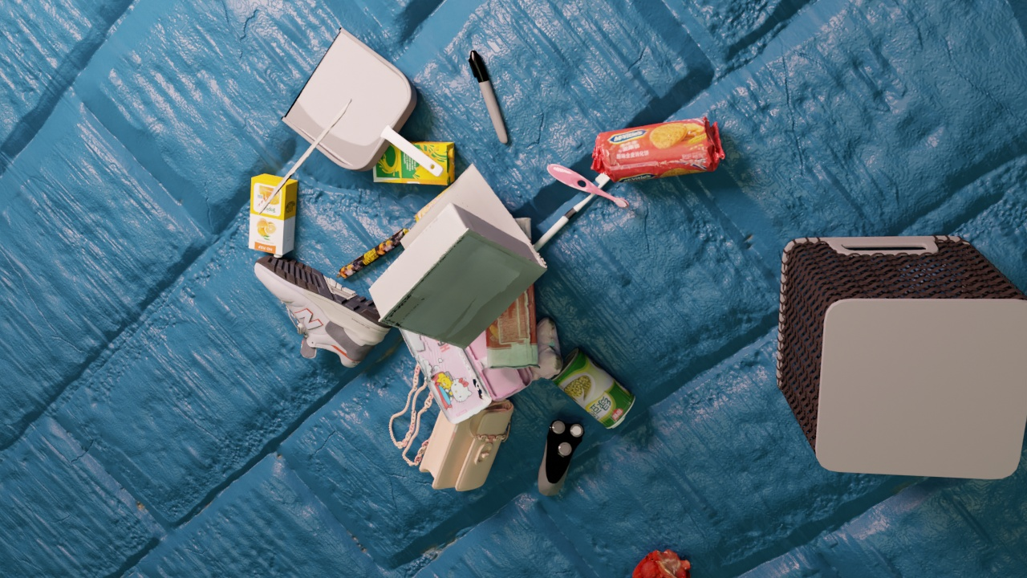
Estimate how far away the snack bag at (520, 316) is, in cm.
109.7
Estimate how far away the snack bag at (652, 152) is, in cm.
101.4
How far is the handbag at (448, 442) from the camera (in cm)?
122.1
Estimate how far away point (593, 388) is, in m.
1.111
